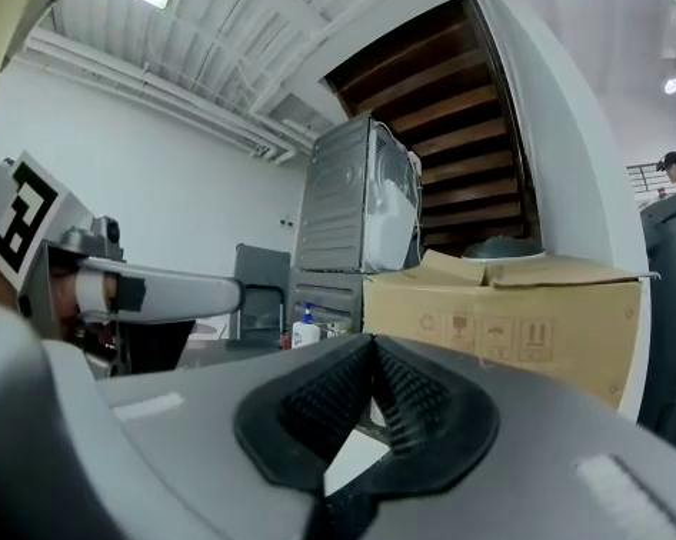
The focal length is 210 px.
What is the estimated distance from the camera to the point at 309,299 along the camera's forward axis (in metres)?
1.097

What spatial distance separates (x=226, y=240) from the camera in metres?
2.279

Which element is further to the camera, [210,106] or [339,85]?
[210,106]

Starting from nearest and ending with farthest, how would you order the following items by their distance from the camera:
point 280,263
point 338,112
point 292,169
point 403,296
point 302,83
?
point 403,296 < point 302,83 < point 338,112 < point 280,263 < point 292,169

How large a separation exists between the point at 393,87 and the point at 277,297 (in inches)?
93.23

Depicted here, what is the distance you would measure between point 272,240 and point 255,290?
66.9cm

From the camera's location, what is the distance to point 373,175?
92.1 cm

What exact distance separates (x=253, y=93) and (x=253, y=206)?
1242 millimetres

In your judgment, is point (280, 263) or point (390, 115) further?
point (280, 263)

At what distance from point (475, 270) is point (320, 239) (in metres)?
0.720

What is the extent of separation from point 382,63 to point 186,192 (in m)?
2.191

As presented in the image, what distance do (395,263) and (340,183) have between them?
18.55 inches

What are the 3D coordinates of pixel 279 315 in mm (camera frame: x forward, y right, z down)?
(2490, -666, 516)

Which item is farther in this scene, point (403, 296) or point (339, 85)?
point (339, 85)

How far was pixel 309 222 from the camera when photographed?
1.153 m

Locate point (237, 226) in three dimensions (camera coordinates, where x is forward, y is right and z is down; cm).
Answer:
(235.5, -114.0, -46.2)

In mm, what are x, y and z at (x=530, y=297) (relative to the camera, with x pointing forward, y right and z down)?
(241, 274, 52)

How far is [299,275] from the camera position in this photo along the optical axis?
3.859ft

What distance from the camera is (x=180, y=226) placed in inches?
77.42

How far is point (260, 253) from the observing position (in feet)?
7.707

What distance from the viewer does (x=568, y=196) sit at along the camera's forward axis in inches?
20.42

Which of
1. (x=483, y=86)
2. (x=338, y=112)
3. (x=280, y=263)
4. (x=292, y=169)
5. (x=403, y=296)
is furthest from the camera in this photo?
(x=292, y=169)

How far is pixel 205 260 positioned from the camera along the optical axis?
213.9 centimetres
